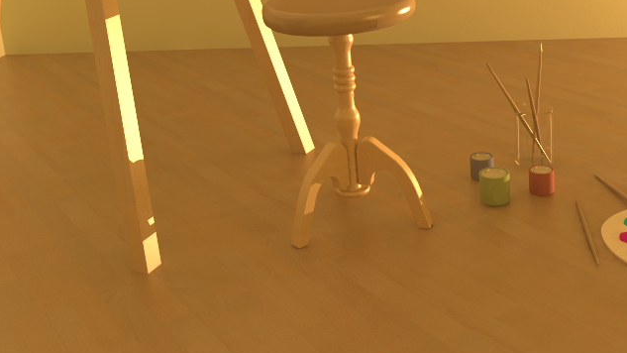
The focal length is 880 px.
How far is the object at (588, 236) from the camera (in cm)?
197.2
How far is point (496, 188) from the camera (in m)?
2.120
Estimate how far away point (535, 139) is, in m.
2.290
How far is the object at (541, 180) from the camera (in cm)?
218.2
